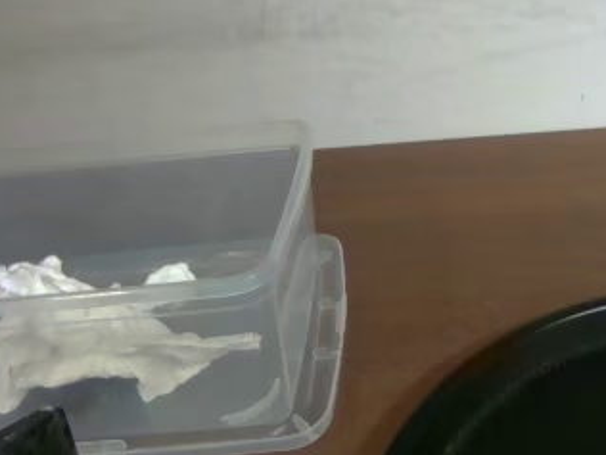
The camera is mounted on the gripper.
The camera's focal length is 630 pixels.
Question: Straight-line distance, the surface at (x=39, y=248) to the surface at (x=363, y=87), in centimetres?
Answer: About 30.0 cm.

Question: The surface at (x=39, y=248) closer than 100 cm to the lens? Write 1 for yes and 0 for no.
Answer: 1

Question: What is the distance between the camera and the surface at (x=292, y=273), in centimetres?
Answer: It's 31.0 cm away.

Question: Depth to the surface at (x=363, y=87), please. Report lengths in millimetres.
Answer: Estimated at 572 mm.

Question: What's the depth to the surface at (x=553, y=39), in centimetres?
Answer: Its depth is about 52.8 cm.

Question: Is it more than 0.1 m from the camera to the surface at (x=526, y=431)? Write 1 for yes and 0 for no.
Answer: 1

